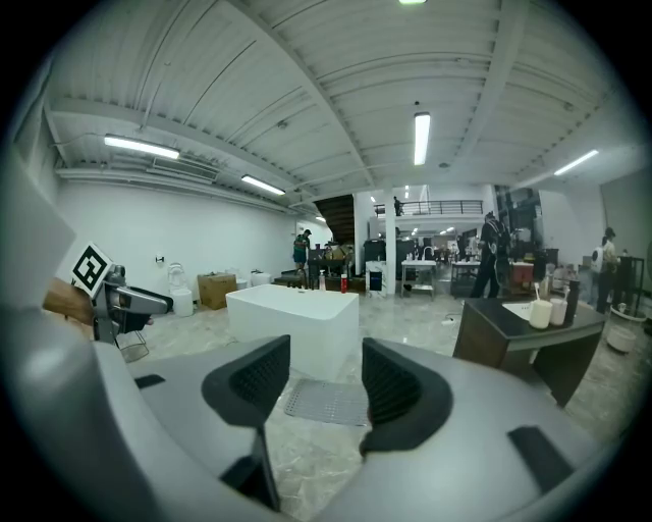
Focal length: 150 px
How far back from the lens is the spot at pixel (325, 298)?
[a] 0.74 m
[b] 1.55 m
b

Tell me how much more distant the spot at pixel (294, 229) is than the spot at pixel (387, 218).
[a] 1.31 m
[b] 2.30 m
b

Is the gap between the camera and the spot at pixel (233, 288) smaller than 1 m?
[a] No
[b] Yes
a

